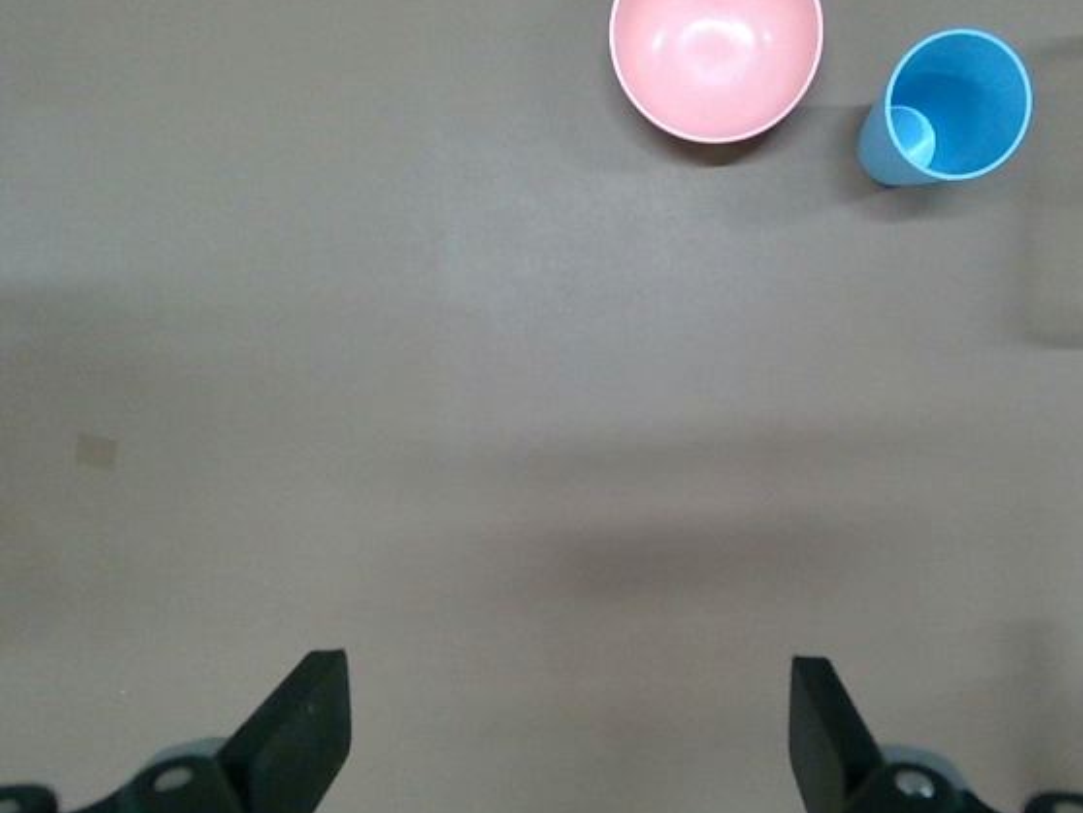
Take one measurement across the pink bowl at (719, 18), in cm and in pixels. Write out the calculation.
Actual span ≈ 13.6 cm
Opposite edges: (610, 36), (821, 36)
Apparent span = 821 - 610 = 211 px
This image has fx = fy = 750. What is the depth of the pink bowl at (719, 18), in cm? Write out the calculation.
Distance = focal length · actual span / apparent span = 750 · 13.6 / 211 = 48.3 cm
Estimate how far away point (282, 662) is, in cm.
58.5
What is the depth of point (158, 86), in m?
0.537
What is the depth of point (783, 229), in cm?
53.9
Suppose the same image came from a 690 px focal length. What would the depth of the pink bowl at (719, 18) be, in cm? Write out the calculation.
Distance = focal length · actual span / apparent span = 690 · 13.6 / 211 = 44.5 cm
